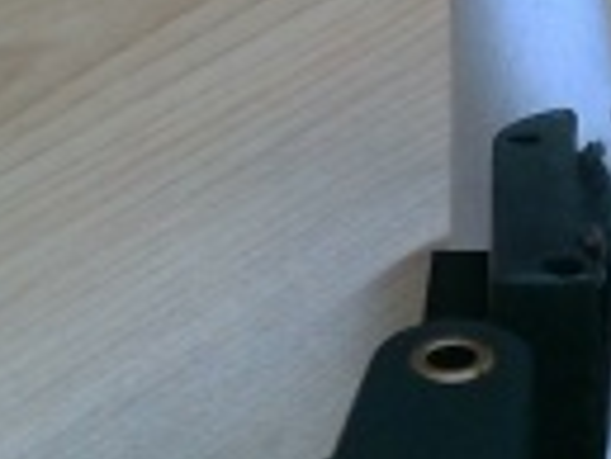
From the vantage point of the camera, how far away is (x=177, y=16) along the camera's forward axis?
220 millimetres

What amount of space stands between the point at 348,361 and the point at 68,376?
0.044 m

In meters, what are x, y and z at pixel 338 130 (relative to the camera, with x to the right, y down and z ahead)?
(0.007, -0.020, 0.208)

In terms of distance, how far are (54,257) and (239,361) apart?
1.45 inches

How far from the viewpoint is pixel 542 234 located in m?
0.078

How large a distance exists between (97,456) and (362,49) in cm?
9.9

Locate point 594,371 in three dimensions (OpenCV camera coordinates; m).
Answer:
(0.021, 0.010, 0.073)

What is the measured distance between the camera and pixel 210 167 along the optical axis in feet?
0.656

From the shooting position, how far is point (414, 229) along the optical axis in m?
0.196

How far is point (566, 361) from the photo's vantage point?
0.073 m

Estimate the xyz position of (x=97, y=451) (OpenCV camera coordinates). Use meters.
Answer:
(-0.031, 0.034, 0.169)

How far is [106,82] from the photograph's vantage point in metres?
0.209

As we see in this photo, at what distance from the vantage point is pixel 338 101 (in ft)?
0.695

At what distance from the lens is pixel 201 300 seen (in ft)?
0.607

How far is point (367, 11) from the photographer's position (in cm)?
22.7
